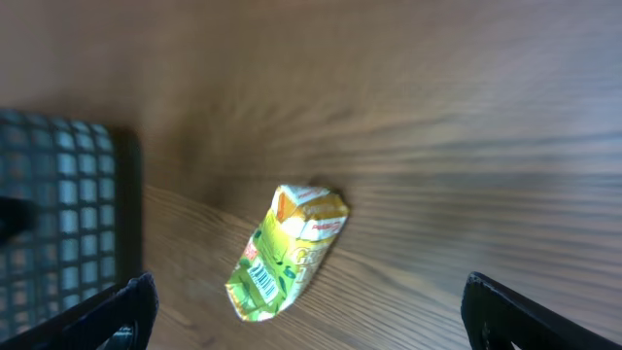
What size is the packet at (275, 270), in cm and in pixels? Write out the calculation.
Actual span ≈ 13.5 cm
Edges: (249, 320), (320, 188)
Span in the image = √((320 - 249)² + (320 - 188)²) = 150 px
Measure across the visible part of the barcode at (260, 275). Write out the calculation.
Actual span ≈ 3.4 cm
Edges: (253, 262), (274, 298)
Span in the image = √((274 - 253)² + (298 - 262)²) = 42 px
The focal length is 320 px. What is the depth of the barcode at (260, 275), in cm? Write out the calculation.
Distance from the camera = focal length · actual span / span in the image = 320 · 3.4 / 42 = 25.9 cm
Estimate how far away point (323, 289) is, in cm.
28.7
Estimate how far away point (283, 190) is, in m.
0.248
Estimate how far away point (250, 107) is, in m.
0.330
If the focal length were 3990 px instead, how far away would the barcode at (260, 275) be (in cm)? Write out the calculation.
Distance from the camera = focal length · actual span / span in the image = 3990 · 3.4 / 42 = 323.0 cm
